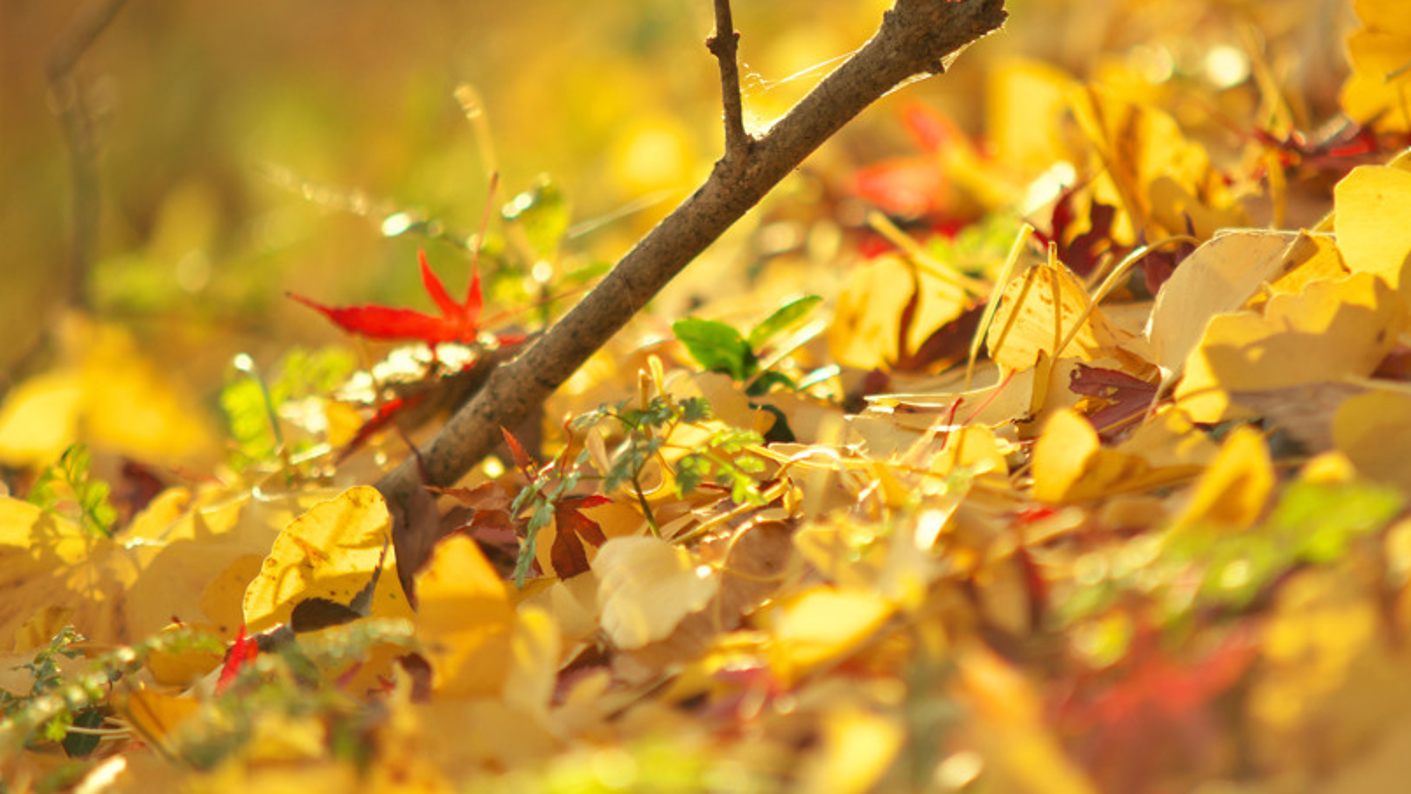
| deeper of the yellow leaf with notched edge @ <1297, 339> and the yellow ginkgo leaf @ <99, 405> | the yellow ginkgo leaf |
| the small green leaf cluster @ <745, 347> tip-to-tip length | 38 mm |
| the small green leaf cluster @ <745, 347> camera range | 486 mm |
